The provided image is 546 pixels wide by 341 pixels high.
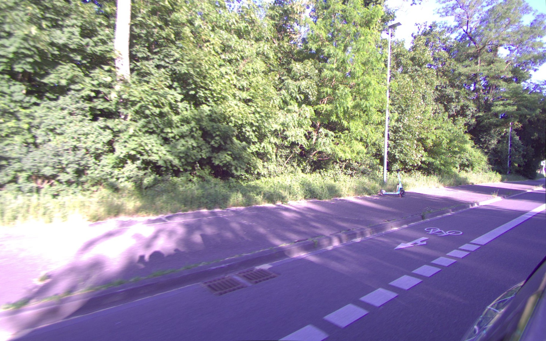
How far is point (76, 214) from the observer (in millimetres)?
5897

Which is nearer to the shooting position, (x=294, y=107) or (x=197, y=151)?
(x=197, y=151)

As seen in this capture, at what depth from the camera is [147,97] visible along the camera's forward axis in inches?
290

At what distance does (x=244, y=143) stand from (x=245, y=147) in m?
0.16

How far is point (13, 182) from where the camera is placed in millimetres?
6860

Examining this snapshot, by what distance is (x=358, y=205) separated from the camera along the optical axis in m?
9.81

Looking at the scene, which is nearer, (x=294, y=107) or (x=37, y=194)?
(x=37, y=194)

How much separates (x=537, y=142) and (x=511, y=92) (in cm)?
936

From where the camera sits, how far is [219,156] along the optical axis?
9.14m

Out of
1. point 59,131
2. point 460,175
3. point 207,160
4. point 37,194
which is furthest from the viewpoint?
point 460,175

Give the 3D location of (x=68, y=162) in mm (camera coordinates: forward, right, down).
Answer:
(6979, -4977, -102)

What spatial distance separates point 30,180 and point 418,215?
10.3 metres

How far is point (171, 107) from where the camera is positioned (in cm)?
852

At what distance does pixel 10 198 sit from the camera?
6211mm

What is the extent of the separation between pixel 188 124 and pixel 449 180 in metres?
18.4

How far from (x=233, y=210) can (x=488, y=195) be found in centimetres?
1427

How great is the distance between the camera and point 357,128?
47.1ft

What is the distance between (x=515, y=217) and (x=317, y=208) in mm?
6209

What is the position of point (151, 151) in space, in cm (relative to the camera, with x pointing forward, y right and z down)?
(832, -348, -45)

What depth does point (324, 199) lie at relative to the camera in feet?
35.1

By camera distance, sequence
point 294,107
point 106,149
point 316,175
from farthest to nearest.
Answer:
point 316,175, point 294,107, point 106,149

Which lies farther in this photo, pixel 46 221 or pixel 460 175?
pixel 460 175

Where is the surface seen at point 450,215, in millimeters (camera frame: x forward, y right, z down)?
(9294, 5978, 1521)
